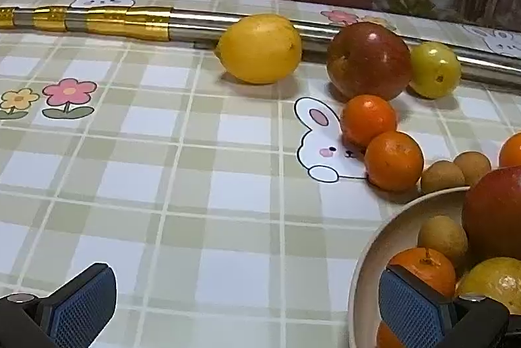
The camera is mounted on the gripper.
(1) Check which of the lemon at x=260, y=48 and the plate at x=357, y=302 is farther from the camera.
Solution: lemon
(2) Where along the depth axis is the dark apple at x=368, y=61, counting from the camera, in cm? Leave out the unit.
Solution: 34.1
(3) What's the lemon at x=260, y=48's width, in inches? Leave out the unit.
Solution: 2.4
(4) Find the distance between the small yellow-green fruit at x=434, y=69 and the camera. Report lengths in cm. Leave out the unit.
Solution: 36.9
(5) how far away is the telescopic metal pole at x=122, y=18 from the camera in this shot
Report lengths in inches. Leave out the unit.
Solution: 16.6
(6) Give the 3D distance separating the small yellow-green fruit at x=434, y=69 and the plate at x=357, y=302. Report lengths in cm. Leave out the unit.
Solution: 23.6
